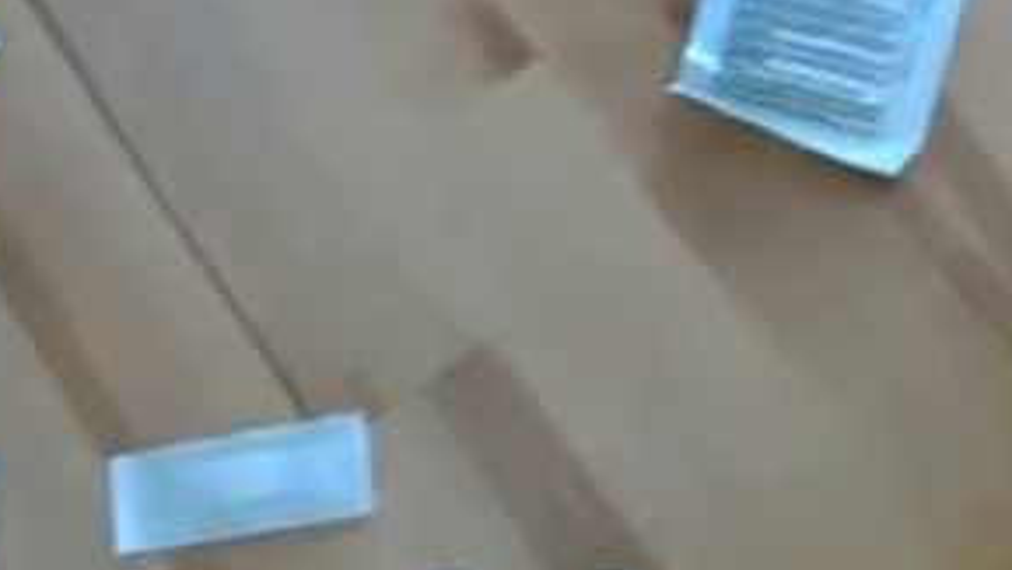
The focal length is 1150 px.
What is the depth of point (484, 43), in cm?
25.1
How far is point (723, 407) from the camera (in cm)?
23.2
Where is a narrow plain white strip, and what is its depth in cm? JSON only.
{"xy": [264, 480], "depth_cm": 25.0}
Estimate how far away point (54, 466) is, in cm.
26.1
